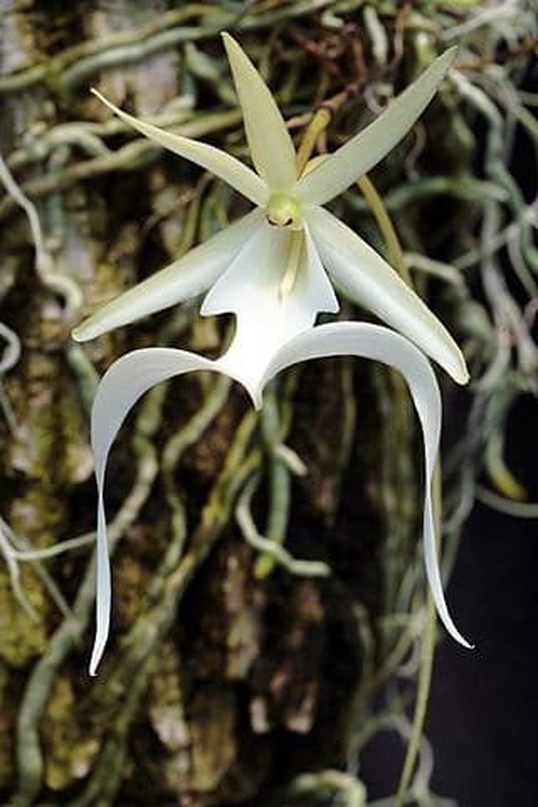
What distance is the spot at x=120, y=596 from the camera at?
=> 35.1cm
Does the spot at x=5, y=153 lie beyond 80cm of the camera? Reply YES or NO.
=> NO
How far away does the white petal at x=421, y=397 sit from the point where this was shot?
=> 25.2cm
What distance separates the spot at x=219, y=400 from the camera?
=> 35.3cm
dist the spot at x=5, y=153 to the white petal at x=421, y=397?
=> 12.8cm
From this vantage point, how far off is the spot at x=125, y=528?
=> 34.8cm
